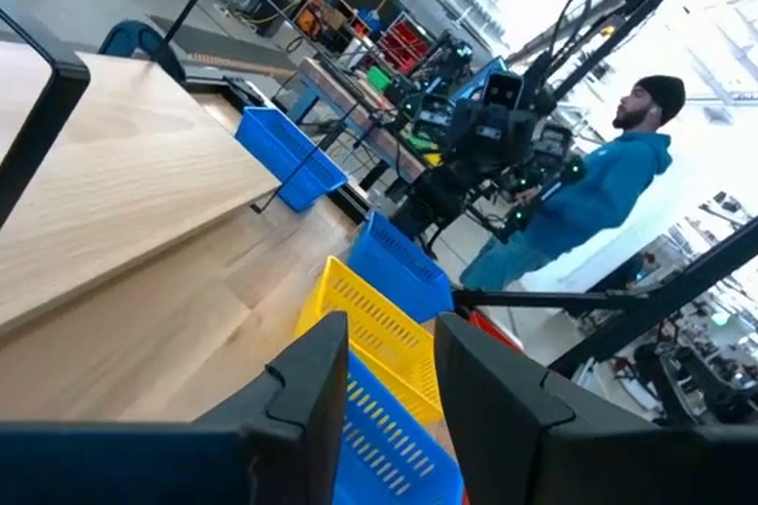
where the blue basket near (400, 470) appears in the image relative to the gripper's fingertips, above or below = below
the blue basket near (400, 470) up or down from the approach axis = down
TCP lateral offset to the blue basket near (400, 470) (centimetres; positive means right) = 2.2
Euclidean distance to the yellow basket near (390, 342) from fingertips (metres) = 0.385
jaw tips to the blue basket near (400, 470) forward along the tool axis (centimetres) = 17.9
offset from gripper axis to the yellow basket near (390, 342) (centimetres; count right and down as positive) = (2.3, 19.7)
